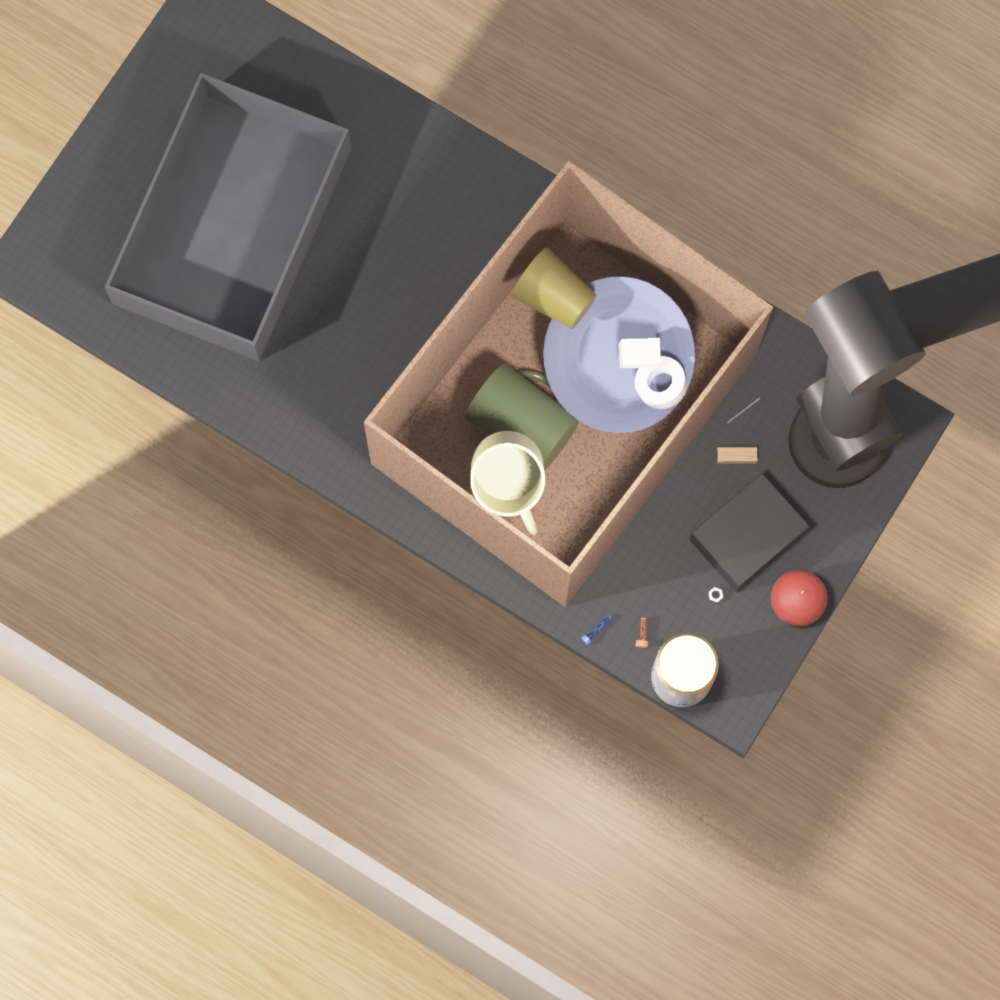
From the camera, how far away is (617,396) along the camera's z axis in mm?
3529

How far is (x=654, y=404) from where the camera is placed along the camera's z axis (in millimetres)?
3471

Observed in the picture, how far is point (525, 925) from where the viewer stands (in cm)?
410.3

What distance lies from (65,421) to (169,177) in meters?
0.707

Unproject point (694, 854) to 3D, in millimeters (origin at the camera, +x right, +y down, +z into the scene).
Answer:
(277, 505, 4125)

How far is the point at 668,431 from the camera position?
3.595 meters

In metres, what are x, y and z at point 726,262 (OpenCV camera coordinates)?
(0.337, -0.354, 4.310)

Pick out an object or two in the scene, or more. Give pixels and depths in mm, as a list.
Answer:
- mug (508,475): 3420 mm
- box (749,532): 3525 mm

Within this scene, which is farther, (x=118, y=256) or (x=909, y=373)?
(x=909, y=373)

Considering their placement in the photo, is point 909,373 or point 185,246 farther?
point 909,373

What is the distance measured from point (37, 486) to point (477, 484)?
1052 mm

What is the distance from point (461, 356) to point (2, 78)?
3.696ft

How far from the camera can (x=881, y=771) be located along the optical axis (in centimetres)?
415.1

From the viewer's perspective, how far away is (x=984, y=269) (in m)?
3.058

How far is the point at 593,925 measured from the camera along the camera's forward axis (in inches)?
161.53

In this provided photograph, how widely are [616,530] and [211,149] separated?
0.722 meters

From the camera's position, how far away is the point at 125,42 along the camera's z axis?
4.379 meters
